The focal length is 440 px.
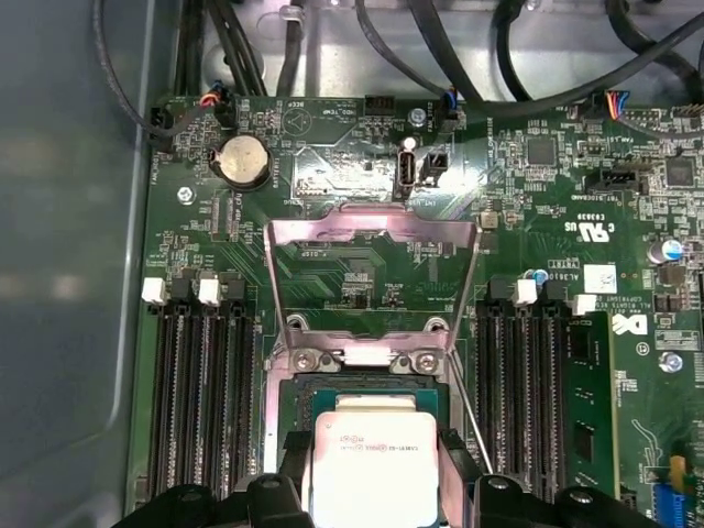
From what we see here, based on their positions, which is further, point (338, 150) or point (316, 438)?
point (338, 150)

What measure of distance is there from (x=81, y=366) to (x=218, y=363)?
4.6 centimetres

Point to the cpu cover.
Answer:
[374, 226]

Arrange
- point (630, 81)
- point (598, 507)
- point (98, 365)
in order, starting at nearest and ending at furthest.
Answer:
point (598, 507), point (98, 365), point (630, 81)

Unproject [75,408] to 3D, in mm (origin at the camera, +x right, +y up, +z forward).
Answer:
(-88, -45, 139)

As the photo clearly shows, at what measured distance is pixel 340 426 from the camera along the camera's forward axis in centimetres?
15.3

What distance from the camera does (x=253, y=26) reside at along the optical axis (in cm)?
20.7

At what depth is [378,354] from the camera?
16.4cm

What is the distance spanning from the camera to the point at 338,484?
0.150m

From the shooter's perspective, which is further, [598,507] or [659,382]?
[659,382]

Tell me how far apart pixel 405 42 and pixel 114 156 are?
0.447ft

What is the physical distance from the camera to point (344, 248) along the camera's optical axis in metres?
0.177

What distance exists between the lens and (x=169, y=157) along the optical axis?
18.1cm

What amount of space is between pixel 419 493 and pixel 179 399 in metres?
0.095

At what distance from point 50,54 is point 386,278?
13.1 centimetres

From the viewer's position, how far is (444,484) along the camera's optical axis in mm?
138

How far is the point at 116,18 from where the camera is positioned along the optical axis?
0.513 feet

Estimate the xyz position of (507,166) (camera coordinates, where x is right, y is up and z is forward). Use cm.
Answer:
(6.6, 4.2, 18.1)
